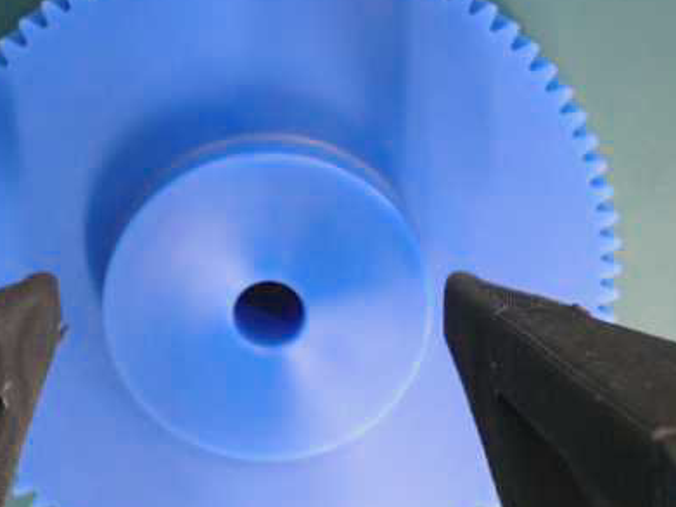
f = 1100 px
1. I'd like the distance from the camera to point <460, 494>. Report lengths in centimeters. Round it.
Approximately 23 cm.
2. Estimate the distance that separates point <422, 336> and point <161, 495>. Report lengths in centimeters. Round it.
Looks like 6 cm.
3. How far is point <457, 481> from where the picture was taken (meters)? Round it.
It's 0.23 m away.
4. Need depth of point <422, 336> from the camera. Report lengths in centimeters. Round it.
About 20 cm.
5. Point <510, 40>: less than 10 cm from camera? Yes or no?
no
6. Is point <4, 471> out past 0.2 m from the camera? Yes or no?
no
